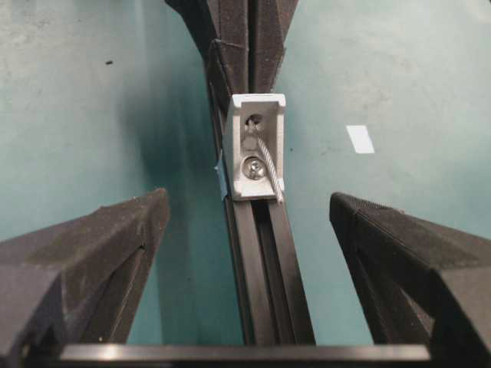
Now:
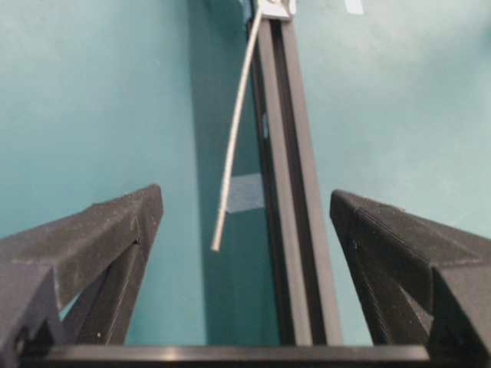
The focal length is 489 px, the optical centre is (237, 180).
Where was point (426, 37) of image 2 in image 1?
[458, 170]
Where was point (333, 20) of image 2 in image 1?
[337, 166]
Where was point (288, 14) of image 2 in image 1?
[273, 192]
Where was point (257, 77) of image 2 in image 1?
[240, 284]
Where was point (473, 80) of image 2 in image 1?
out of view
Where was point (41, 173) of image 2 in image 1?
out of view
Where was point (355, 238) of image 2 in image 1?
on the gripper
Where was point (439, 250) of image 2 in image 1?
on the gripper
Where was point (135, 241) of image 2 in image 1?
on the gripper
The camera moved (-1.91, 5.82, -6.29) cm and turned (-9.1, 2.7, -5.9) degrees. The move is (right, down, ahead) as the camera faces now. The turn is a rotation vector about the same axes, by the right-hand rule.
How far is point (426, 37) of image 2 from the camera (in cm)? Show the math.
Match in image 1: (458, 170)
Lens distortion: small
With the camera's turn undone = (458, 170) rotated by (9.1, -2.7, 5.9) degrees = (437, 114)
Disparity in y = 114 - 37 = 77 px
Pixels from centre = 114 - 180 = -66 px
Depth = (focal length · move down - pixels from centre · move ahead) / disparity = (489 · 5.82 - (-66) · (-6.29)) / 77 = (2845.98 - 415.14) / 77 = 2430.84 / 77 = 31.6 cm
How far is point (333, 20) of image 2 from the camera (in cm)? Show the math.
Match in image 1: (337, 166)
Lens distortion: small
With the camera's turn undone = (337, 166) rotated by (9.1, -2.7, 5.9) degrees = (320, 97)
Disparity in y = 97 - 20 = 77 px
Pixels from centre = 97 - 180 = -83 px
Depth = (focal length · move down - pixels from centre · move ahead) / disparity = (489 · 5.82 - (-83) · (-6.29)) / 77 = (2845.98 - 522.07) / 77 = 2323.91 / 77 = 30.2 cm
